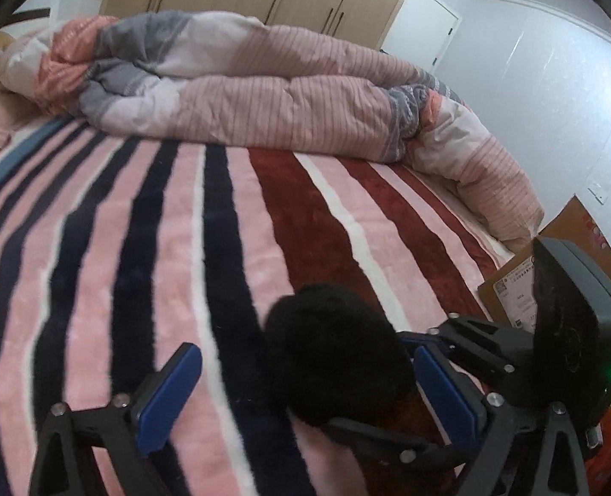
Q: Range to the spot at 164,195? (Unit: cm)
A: 23.5 cm.
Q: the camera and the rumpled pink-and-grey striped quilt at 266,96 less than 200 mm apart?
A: No.
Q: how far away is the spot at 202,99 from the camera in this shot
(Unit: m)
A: 0.336 m.
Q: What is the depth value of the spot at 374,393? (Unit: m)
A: 0.116 m.
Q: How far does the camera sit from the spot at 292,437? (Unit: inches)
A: 4.8 in.
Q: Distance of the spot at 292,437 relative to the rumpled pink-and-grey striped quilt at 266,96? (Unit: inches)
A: 17.1 in.
